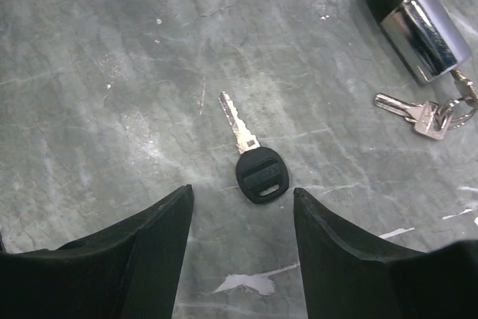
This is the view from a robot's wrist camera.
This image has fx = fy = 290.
Prompt: Which way — right or left — should the gripper move to back off from the black KAIJING padlock?
Response: left

Prompt: On which side of the key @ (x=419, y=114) do the gripper's jaws appear in the photo, left or right?
Response: left

Prompt: Toward the key in the image: is the black KAIJING padlock moved up or down?
Response: down

